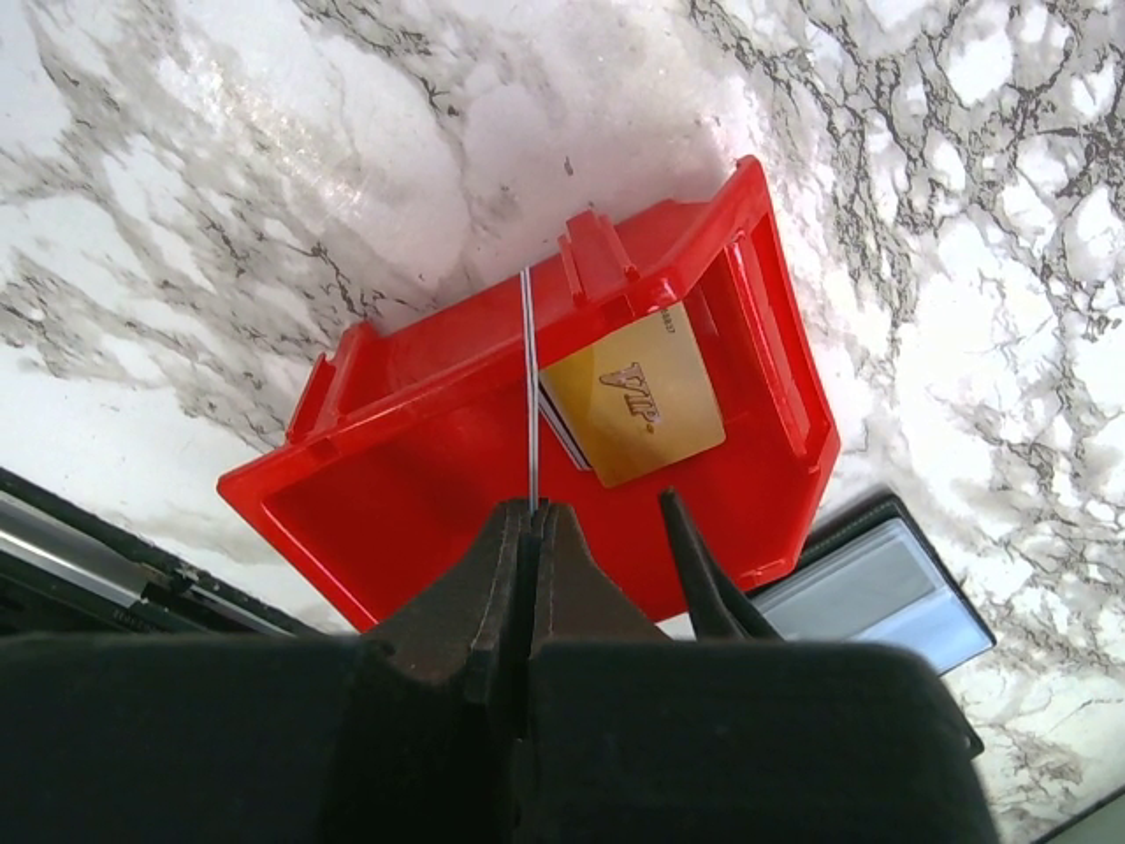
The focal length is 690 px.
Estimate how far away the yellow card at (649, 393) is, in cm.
26.2
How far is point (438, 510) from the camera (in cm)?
28.6
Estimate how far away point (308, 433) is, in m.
0.196
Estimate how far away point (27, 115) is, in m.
0.206
